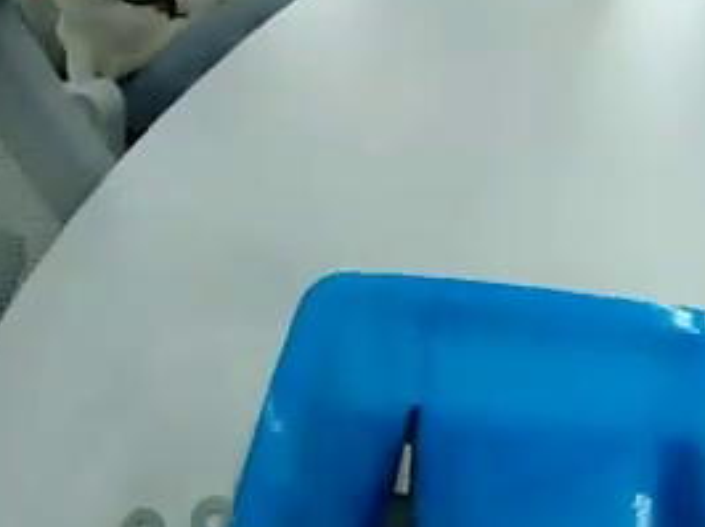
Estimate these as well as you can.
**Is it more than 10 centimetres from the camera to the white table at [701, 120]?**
Yes

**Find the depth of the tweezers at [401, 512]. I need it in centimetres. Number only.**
12.9

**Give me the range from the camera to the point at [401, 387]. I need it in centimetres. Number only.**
14.6

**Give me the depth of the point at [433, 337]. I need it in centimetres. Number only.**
13.4

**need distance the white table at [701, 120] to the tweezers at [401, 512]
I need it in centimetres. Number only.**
27.8

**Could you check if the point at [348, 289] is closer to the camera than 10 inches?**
Yes

